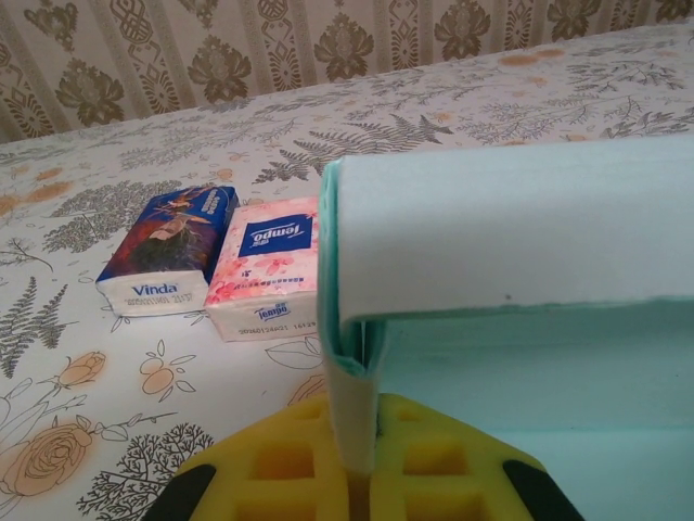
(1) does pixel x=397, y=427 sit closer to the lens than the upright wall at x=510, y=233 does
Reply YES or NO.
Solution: NO
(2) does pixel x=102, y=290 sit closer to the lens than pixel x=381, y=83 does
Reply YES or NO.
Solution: YES
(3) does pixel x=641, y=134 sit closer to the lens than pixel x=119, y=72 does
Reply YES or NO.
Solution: YES
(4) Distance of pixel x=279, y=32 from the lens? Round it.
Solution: approximately 0.45 metres
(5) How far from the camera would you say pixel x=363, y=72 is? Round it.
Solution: approximately 0.50 metres
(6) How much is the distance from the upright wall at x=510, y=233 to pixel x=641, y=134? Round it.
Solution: approximately 0.31 metres
